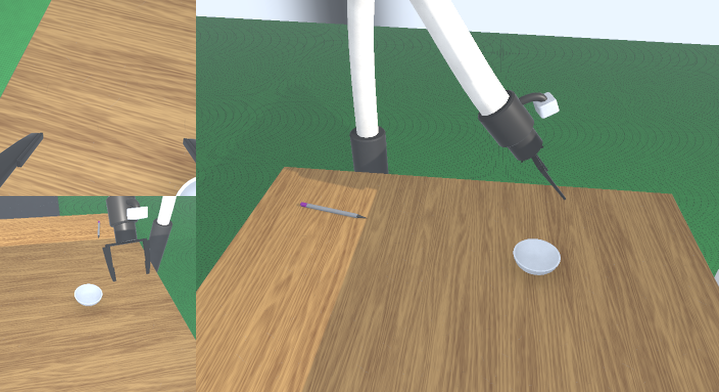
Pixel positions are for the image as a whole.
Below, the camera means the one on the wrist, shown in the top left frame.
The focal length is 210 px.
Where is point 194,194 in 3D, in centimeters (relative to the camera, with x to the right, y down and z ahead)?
(10.1, 10.1, 22.0)

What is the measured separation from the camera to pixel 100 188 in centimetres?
22.7

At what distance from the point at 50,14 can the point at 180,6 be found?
206 millimetres

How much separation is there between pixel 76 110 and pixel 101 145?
0.174 feet

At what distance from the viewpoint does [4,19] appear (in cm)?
154.6

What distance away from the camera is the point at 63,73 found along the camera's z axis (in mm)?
284

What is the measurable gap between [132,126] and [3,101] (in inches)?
6.34

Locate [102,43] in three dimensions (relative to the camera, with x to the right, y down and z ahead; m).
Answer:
(0.006, -0.077, 0.304)

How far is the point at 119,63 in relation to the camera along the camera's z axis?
11.45 inches

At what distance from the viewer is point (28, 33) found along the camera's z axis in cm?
149.8

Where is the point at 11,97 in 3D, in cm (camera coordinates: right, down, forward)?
(-10.7, -0.1, 26.9)

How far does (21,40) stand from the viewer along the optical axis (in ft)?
4.83

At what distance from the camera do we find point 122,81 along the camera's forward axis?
280mm

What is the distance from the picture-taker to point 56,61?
0.29 m

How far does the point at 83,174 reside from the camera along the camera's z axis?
233 mm
